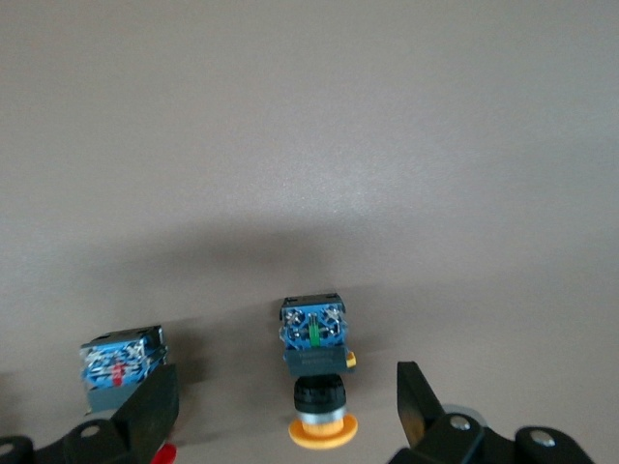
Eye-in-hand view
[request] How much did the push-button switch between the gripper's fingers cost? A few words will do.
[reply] Can't tell from the photo.
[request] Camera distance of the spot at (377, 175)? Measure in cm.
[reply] 22.4 cm.
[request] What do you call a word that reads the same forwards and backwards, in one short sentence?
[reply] It's called a palindrome.
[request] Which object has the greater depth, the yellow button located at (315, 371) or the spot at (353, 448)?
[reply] The spot at (353, 448).
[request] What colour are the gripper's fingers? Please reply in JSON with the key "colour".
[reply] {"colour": "black"}
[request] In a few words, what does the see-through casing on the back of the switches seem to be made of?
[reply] Clear blue plastic.
